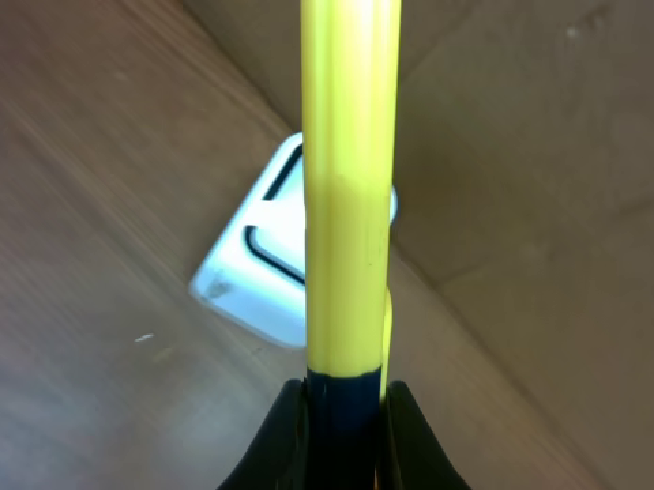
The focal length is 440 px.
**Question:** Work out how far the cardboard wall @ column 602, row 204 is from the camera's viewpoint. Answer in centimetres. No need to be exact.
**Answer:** 25 cm

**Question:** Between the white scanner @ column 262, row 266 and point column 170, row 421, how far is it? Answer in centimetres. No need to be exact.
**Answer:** 12 cm

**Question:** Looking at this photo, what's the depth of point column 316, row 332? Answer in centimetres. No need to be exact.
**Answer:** 7 cm

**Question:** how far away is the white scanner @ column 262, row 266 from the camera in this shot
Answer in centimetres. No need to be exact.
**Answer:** 27 cm

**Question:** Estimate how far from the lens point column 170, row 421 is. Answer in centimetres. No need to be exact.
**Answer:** 29 cm

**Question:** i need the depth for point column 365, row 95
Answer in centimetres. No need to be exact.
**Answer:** 6 cm

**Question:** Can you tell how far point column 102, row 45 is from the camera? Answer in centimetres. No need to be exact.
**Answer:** 35 cm

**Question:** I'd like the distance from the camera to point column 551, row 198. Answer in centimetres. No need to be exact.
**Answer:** 27 cm

